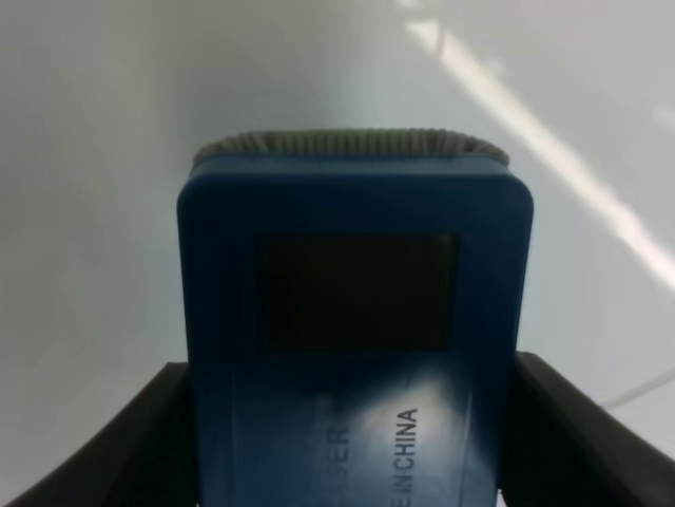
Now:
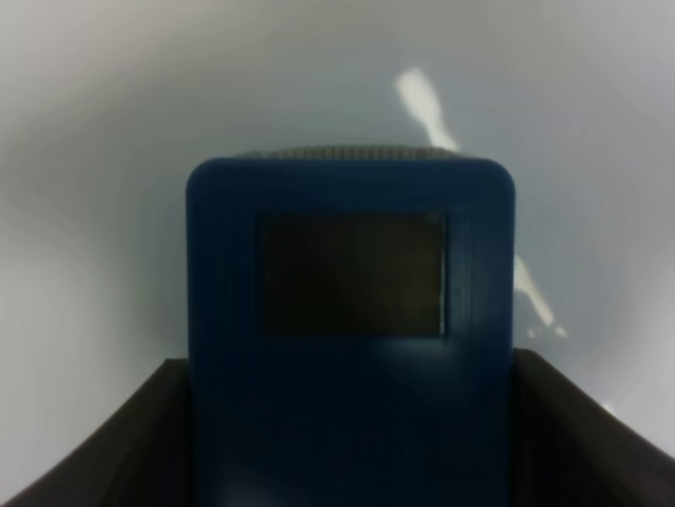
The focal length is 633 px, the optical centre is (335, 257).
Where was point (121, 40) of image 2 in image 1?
out of view
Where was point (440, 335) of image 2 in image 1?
moved
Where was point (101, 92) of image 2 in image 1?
out of view
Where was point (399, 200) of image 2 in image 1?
moved
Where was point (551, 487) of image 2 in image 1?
on the gripper
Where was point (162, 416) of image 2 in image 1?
on the gripper
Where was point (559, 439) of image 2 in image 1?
on the gripper
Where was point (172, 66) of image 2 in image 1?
out of view
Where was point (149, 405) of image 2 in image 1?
on the gripper
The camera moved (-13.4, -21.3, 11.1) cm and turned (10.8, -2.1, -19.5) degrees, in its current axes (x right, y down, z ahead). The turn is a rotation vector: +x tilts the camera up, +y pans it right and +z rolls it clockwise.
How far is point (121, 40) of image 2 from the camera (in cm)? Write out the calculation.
Same point in image 1: out of view, so can't triangulate
Depth ≈ 13.4 cm
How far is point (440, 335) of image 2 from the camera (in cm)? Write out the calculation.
Same point in image 1: it moved, so can't triangulate
Depth ≈ 10.4 cm
